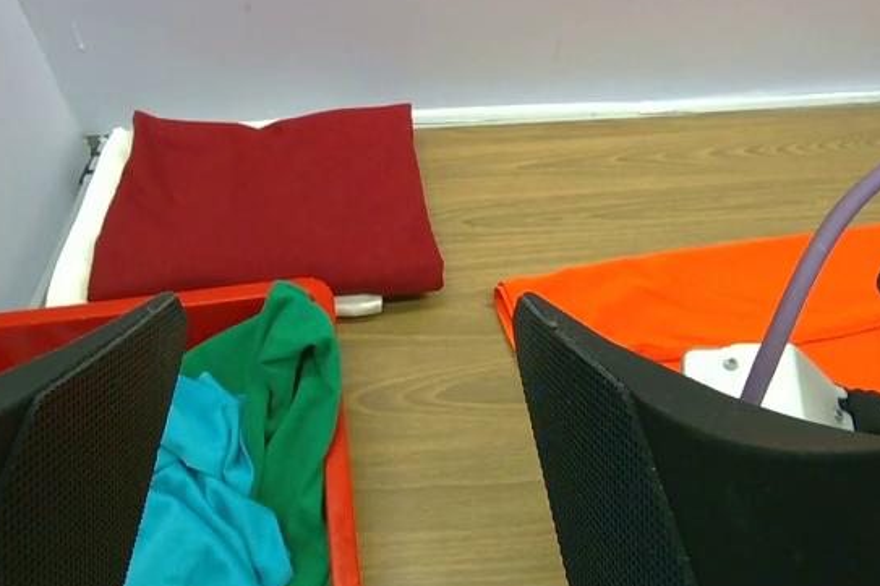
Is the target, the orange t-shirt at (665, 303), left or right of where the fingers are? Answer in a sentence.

With respect to the fingers, the orange t-shirt at (665, 303) is located on the right.

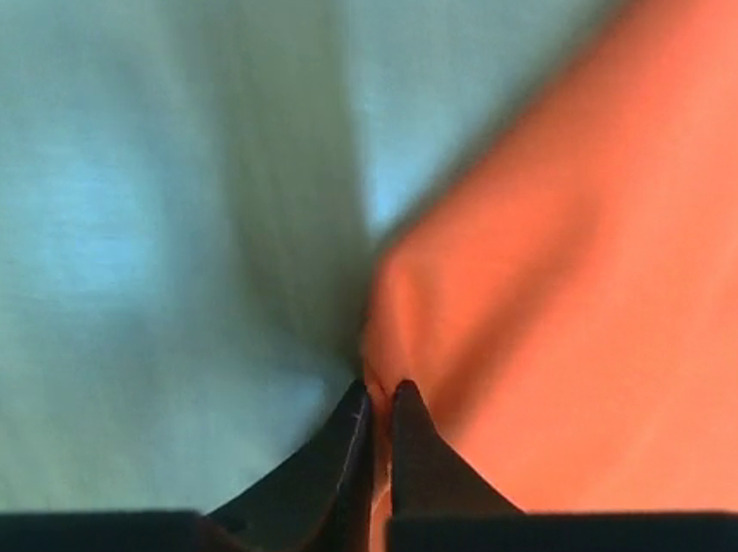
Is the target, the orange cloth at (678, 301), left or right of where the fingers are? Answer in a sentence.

With respect to the fingers, the orange cloth at (678, 301) is located on the right.

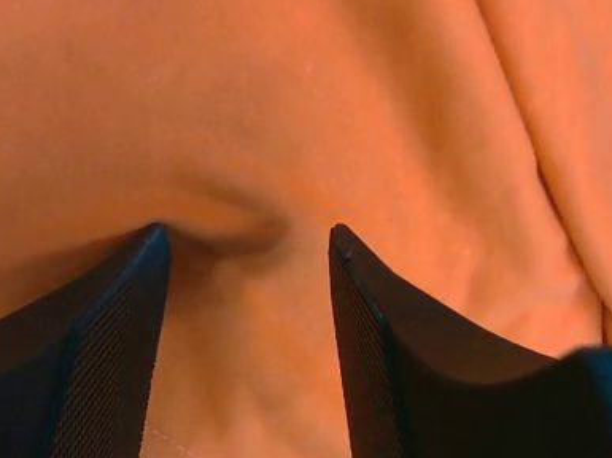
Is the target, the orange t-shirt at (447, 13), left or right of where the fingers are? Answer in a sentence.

With respect to the fingers, the orange t-shirt at (447, 13) is located on the right.

